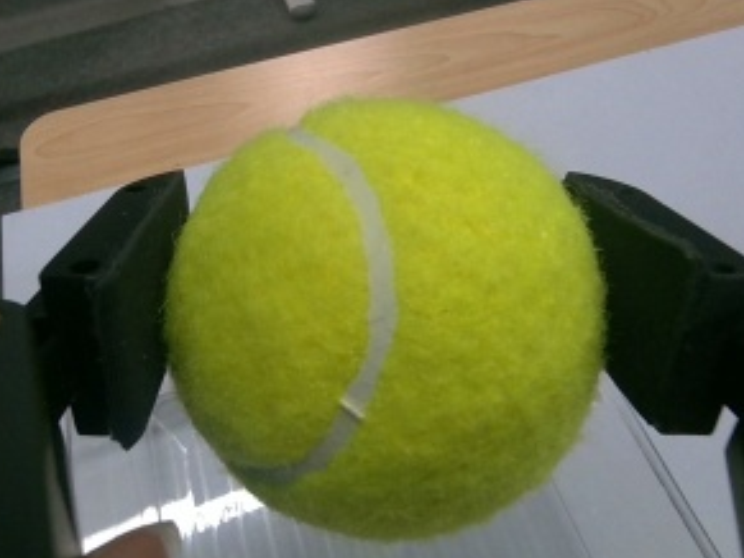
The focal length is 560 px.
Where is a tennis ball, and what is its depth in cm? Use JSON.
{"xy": [384, 310], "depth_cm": 7.2}
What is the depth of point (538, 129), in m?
0.32
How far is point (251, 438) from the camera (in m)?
0.08
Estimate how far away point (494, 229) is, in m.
0.08
